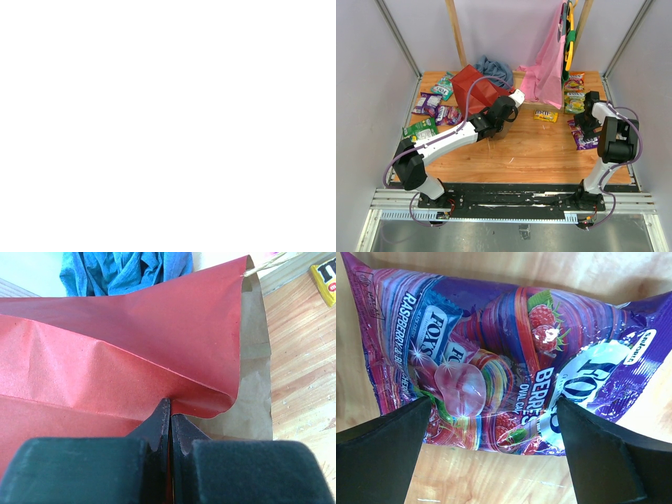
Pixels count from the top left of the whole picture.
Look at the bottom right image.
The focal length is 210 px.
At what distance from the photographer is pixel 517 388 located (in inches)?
4.69

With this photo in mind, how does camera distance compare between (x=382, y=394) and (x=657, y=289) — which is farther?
(x=382, y=394)

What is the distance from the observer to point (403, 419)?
108 millimetres

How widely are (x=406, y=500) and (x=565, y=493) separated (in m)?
0.188

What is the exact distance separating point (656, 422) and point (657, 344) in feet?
0.276

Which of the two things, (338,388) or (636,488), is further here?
(338,388)

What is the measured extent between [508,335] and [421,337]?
0.043 m

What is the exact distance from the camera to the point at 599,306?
10.1 centimetres

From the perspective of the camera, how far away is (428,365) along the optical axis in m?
0.115

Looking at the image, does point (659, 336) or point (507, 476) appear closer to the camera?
point (659, 336)

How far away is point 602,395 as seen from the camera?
129 millimetres

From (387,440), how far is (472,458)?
120 mm

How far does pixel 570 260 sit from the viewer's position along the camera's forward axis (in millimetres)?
105

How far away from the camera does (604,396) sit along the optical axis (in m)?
0.130

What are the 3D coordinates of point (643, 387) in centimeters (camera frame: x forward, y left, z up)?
(12.9, -8.5, -0.5)

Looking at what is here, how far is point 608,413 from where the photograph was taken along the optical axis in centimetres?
14.1

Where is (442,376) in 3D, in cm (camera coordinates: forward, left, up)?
(11.8, 3.4, 0.1)
